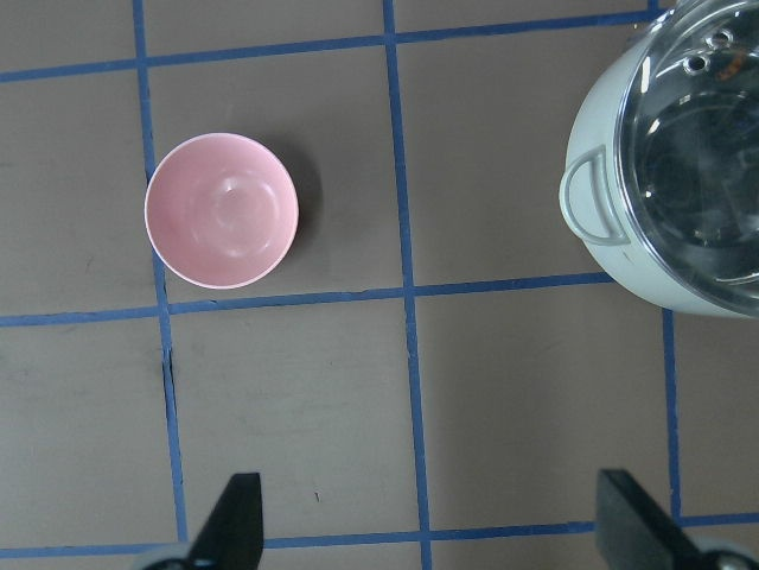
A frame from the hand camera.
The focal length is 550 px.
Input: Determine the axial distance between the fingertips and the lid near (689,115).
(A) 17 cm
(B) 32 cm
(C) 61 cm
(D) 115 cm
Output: B
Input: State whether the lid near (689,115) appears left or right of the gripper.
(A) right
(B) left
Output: A
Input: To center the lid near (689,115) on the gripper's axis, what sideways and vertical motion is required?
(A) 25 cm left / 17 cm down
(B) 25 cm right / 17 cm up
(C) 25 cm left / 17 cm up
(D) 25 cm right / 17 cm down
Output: B
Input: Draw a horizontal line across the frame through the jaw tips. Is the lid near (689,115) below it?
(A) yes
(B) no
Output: B
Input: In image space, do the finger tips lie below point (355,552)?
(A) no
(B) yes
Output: A
